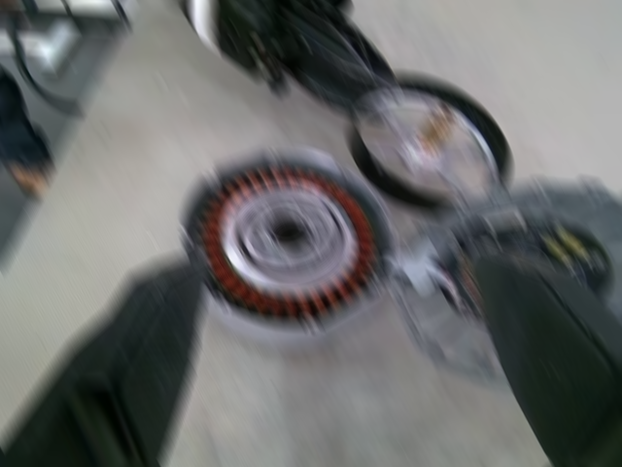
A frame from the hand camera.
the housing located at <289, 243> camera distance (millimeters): 172
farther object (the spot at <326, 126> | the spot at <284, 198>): spot at <326, 126>
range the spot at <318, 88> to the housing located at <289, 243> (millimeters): 98
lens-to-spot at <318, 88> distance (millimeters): 215
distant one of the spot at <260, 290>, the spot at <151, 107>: spot at <151, 107>
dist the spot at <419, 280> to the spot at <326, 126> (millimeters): 136
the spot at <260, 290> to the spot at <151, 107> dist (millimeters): 163
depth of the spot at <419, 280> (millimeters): 148
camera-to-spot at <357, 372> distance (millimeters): 165
